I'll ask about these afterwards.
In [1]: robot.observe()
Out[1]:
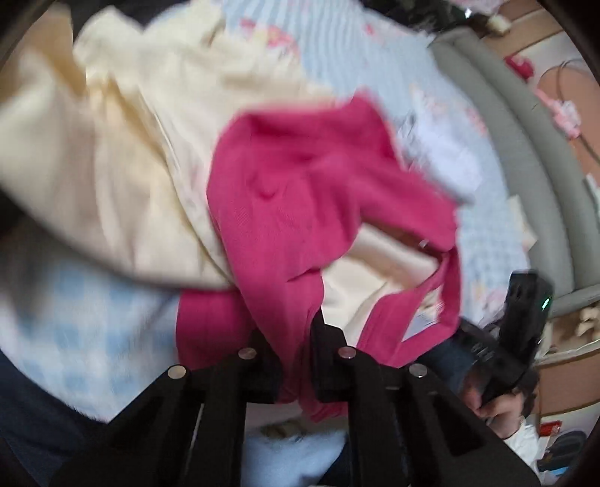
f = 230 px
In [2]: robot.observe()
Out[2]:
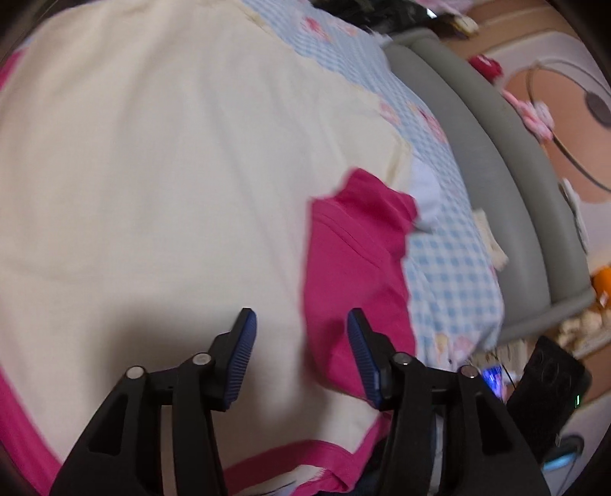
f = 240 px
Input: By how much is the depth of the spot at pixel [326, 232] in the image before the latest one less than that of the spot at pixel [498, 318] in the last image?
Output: 18 cm
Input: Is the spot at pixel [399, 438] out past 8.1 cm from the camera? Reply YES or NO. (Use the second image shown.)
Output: NO
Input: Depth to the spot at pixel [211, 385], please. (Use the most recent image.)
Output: 6 cm
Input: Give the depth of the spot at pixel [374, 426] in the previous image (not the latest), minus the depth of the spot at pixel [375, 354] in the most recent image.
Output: -4 cm
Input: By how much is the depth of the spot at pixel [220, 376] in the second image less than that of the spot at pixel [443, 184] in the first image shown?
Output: 26 cm
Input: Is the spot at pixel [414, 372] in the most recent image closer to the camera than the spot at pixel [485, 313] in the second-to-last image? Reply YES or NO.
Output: YES
